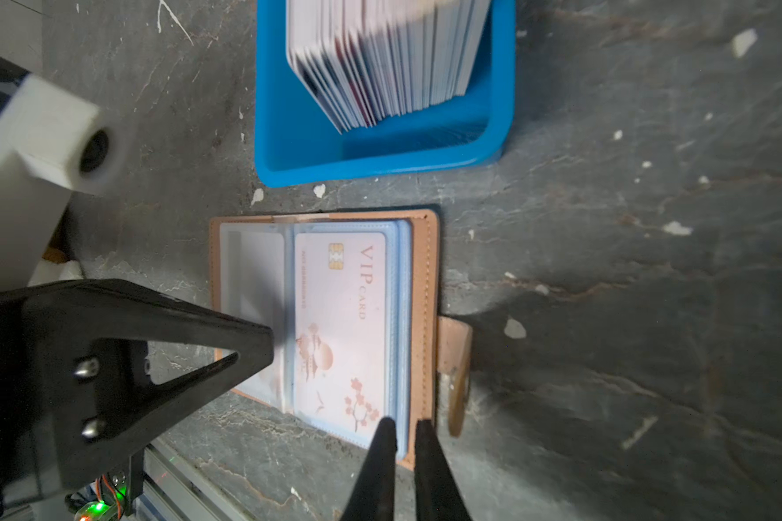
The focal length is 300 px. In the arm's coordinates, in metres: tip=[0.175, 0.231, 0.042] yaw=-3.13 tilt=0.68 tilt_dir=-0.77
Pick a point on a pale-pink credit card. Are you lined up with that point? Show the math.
Pale-pink credit card: pixel (340, 261)
Where the gripper would land if it went straight down: (447, 395)
Error right in the image ≈ -0.049 m
Error up in the image ≈ 0.051 m
Image right, in the arm's axes = (cos(yaw), sin(yaw)) = (cos(-3.13), sin(-3.13)) = (-1.000, -0.012)
Image up, in the arm's axes = (-sin(yaw), cos(yaw)) = (0.012, -1.000)
Move = error right * image right + error up * image up = -0.049 * (-1.000, -0.012) + 0.051 * (0.012, -1.000) = (0.050, -0.050) m
New position = tip + move = (0.175, 0.231) + (0.050, -0.050) = (0.225, 0.181) m
Length of the move = sqrt(0.050^2 + (-0.050)^2) = 0.071 m
Lined up (within 0.02 m)? 0.071 >= 0.02, so no
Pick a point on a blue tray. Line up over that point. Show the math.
Blue tray: pixel (454, 134)
Where the gripper would land if it went straight down: (447, 395)
Error right in the image ≈ 0.004 m
Error up in the image ≈ 0.097 m
Image right, in the arm's axes = (cos(yaw), sin(yaw)) = (cos(-3.13), sin(-3.13)) = (-1.000, -0.012)
Image up, in the arm's axes = (-sin(yaw), cos(yaw)) = (0.012, -1.000)
Move = error right * image right + error up * image up = 0.004 * (-1.000, -0.012) + 0.097 * (0.012, -1.000) = (-0.003, -0.097) m
New position = tip + move = (0.175, 0.231) + (-0.003, -0.097) = (0.172, 0.134) m
Length of the move = sqrt((-0.003)^2 + (-0.097)^2) = 0.097 m
Lined up before the move (within 0.02 m)? 0.097 >= 0.02, so no
